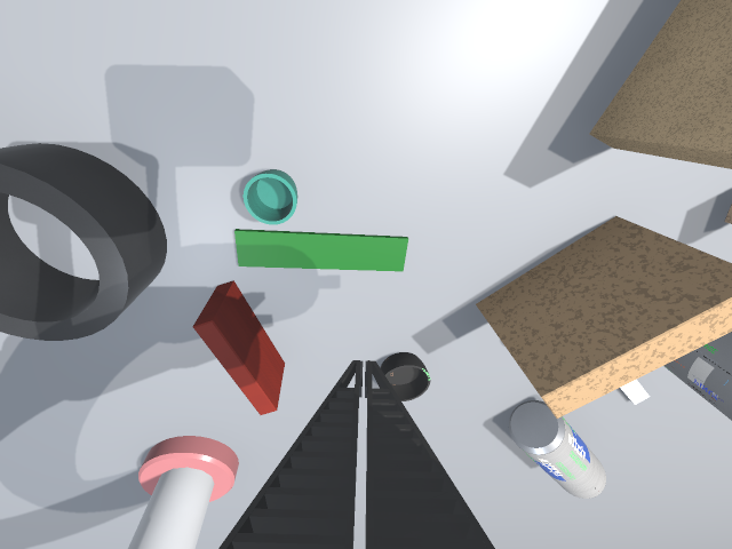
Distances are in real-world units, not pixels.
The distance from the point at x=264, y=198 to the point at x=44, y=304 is 14.8 centimeters.
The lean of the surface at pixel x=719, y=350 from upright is 0 degrees.
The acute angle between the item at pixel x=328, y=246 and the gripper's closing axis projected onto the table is 4 degrees.
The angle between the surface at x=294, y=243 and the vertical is 90 degrees.
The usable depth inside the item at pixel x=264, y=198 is 2.0 centimeters.
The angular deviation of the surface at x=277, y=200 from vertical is 90 degrees.
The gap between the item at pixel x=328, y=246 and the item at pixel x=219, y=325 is 1.4 centimeters.
